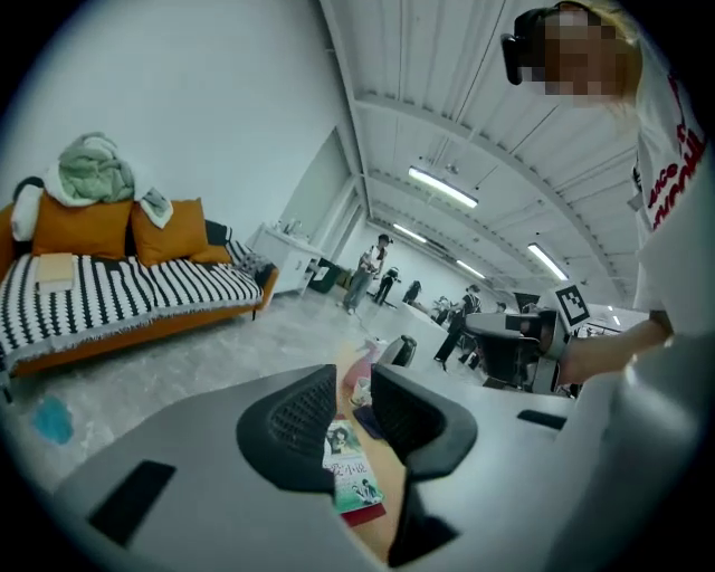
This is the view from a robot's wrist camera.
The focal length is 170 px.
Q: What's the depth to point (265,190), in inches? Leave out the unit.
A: 62.9
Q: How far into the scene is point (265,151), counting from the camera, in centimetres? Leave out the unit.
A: 129.9
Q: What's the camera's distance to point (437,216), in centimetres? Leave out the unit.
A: 417.7
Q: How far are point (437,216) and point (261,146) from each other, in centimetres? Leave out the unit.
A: 425.0
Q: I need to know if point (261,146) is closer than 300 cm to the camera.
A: Yes
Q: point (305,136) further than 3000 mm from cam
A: No
